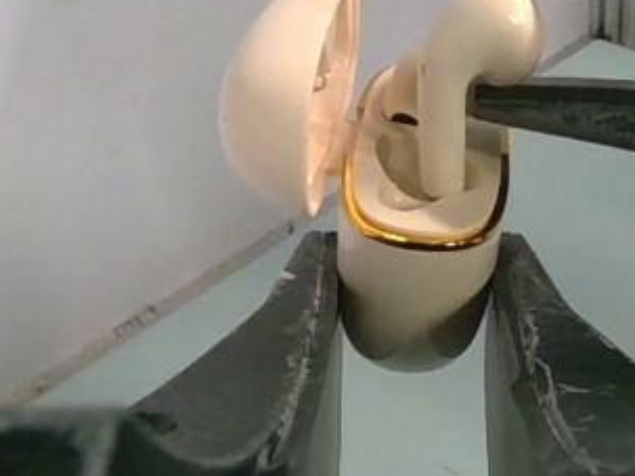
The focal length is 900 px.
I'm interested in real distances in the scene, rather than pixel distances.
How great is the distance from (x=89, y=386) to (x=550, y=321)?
552 mm

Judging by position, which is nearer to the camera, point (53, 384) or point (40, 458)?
point (40, 458)

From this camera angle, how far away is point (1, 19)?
0.52 meters

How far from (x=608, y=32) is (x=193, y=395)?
0.91m

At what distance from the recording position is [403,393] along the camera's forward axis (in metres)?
0.09

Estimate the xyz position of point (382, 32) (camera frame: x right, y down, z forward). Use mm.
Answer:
(53, -166, 715)

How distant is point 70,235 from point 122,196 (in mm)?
42

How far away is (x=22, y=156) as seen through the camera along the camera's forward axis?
1.865 feet

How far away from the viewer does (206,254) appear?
693mm

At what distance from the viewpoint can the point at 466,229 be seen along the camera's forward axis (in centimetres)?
11.8

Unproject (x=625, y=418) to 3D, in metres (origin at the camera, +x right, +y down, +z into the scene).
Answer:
(0.025, 0.015, 0.073)

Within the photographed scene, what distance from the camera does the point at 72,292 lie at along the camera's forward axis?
0.63m

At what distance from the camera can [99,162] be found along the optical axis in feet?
1.98

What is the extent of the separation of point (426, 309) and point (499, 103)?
29 mm

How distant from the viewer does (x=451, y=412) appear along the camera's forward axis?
8.0 centimetres

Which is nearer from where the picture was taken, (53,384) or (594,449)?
(594,449)

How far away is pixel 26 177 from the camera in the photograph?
1.889 feet

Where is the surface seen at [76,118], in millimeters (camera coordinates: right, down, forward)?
(-148, -76, 581)

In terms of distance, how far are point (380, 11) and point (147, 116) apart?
0.21 meters

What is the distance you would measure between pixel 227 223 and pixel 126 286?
0.09 metres
